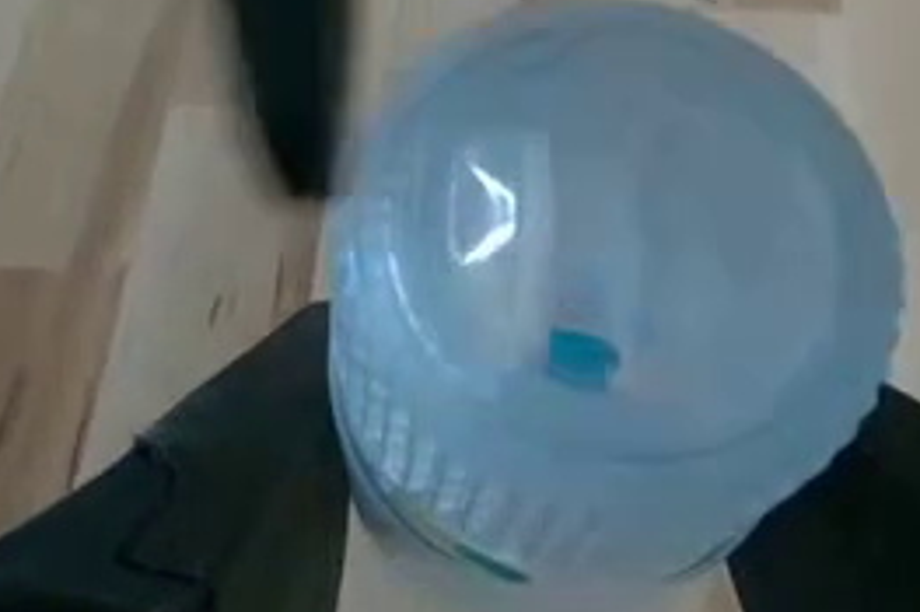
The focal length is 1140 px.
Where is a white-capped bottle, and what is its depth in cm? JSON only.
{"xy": [610, 337], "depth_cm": 7.0}
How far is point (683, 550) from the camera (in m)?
0.07
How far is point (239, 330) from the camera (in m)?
0.26
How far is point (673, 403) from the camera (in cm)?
7.0
